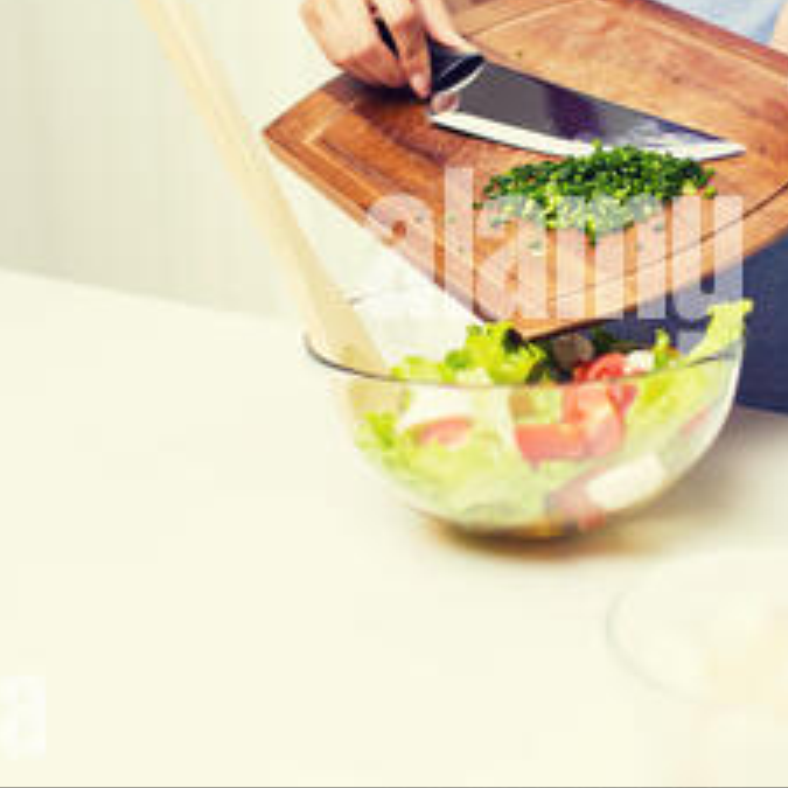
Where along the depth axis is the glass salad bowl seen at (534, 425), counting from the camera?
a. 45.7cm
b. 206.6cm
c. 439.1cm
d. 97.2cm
d

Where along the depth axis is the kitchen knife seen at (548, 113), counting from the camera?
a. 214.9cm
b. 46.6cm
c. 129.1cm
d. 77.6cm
c

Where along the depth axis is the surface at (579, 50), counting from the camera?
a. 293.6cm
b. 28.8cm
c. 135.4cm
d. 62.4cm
c

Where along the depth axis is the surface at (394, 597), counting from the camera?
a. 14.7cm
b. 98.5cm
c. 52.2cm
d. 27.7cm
b

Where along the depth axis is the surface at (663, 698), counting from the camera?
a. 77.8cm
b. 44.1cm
a

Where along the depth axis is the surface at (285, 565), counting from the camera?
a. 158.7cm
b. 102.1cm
b

